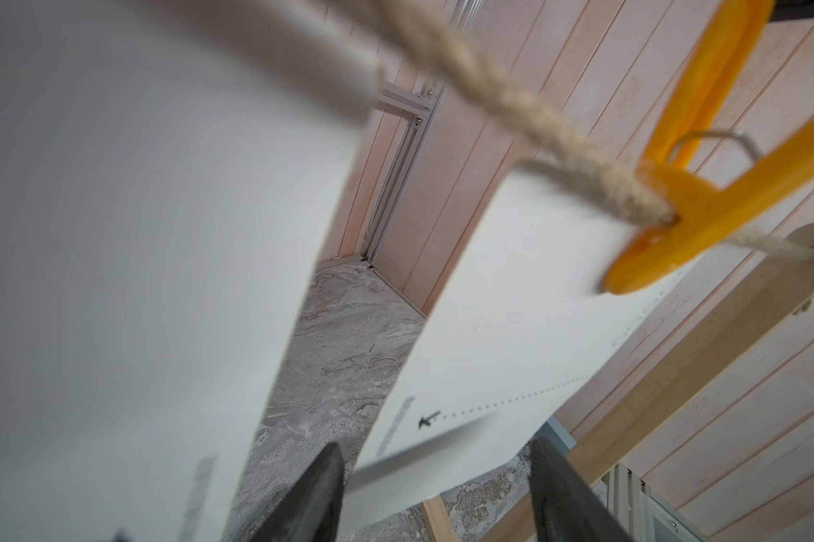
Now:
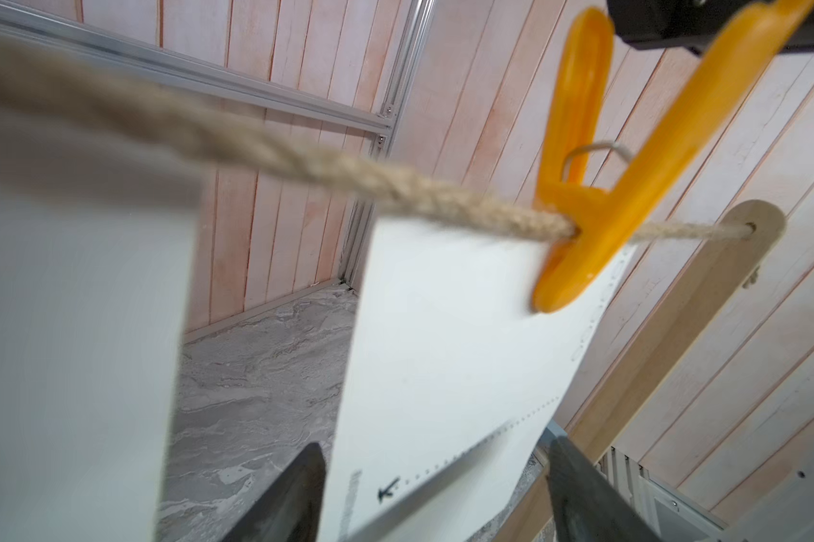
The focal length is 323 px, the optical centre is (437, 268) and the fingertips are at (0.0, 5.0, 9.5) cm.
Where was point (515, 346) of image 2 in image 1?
[572, 321]
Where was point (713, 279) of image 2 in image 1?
[765, 299]
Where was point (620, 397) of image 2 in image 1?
[645, 407]
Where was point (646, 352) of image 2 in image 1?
[680, 366]
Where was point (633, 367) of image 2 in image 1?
[663, 379]
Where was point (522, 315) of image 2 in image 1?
[589, 292]
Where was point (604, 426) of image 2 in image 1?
[624, 434]
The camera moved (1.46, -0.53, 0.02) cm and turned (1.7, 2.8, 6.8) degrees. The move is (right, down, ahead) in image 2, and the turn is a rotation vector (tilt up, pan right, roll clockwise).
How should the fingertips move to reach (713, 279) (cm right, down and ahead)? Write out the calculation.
Match in image 1: (765, 299)
Lens distortion: small
With the camera's turn undone = (765, 299) rotated by (-1.7, -2.8, -6.8) degrees = (737, 271)
Parallax in x = 737 - 713 = 24 px
Pixels from centre = 737 - 437 = 300 px
Depth = (focal length · move right - pixels from centre · move ahead) / parallax = (323 · 1.46 - 300 · 0.02) / 24 = (471.58 - 6) / 24 = 465.58 / 24 = 19.4 cm
Right of the camera = (x - centre x) · depth / focal length = (713 - 437) · 19.4 / 323 = 16.6 cm
Down from the camera = (y - centre y) · depth / focal length = (279 - 268) · 19.4 / 323 = 0.7 cm
From the fingertips = (right, down, depth) - fingertips = (16.6, 0.7, 19.4) - (0.0, 5.0, 9.5) = (16.6, -4.3, 9.9) cm
Is that point where the fingertips would close? no
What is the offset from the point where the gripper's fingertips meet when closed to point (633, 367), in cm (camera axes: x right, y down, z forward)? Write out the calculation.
Match in image 1: (663, 379)
Lens distortion: small
With the camera's turn undone = (663, 379) rotated by (-1.7, -2.8, -6.8) degrees = (654, 360)
Parallax in x = 654 - 633 = 21 px
Pixels from centre = 654 - 437 = 217 px
Depth = (focal length · move right - pixels from centre · move ahead) / parallax = (323 · 1.46 - 217 · 0.02) / 21 = (471.58 - 4.34) / 21 = 467.24 / 21 = 22.2 cm
Right of the camera ≈ 13.5 cm
Down from the camera ≈ 6.4 cm
From the fingertips = (right, down, depth) - fingertips = (13.5, 6.4, 22.2) - (0.0, 5.0, 9.5) = (13.5, 1.4, 12.7) cm
Is that point where the fingertips would close? no
